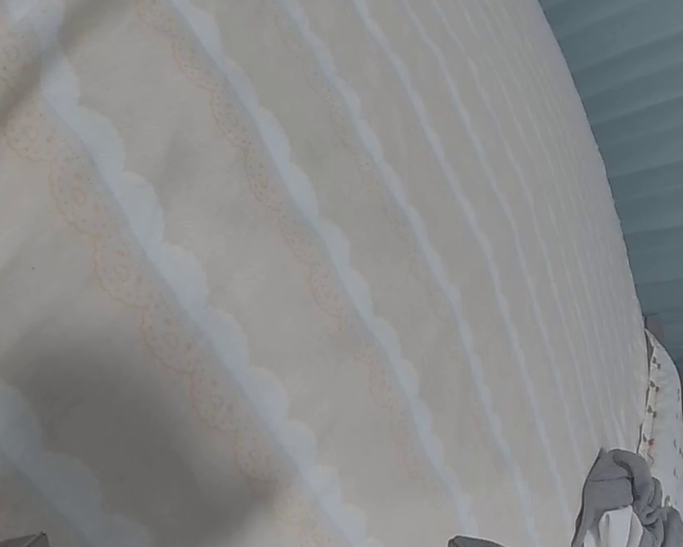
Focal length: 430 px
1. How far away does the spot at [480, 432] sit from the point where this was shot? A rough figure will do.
About 12 inches
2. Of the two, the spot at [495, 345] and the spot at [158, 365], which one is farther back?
The spot at [495, 345]
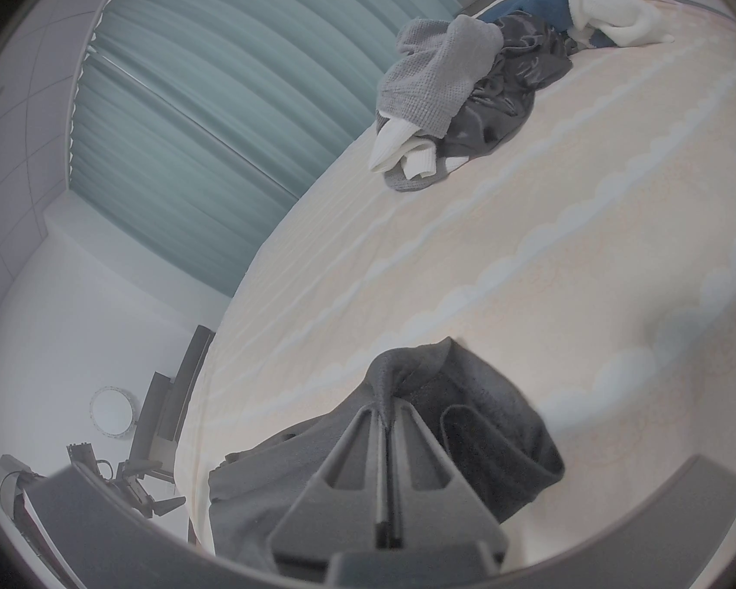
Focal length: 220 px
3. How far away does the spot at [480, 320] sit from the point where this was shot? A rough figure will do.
About 4 inches
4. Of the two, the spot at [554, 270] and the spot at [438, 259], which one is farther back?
The spot at [438, 259]
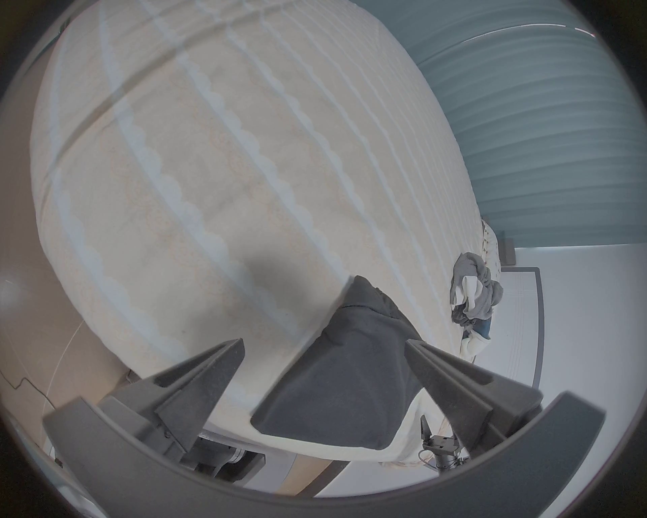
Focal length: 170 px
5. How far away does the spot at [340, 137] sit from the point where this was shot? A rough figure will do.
About 8 inches
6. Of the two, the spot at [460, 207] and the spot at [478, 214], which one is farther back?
The spot at [478, 214]
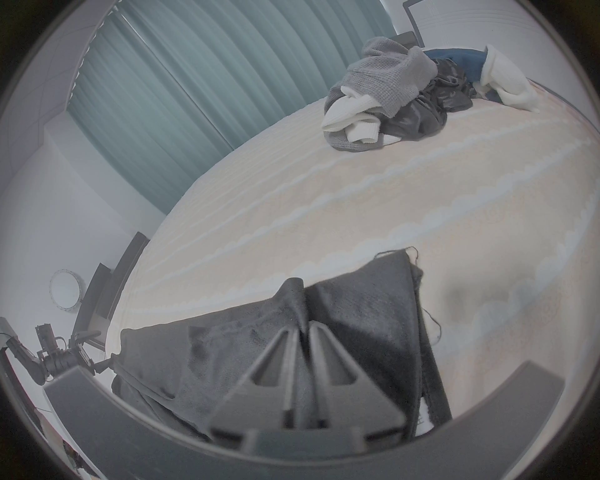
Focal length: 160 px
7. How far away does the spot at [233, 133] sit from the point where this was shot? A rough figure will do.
About 50 inches
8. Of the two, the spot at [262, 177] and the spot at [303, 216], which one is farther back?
The spot at [262, 177]
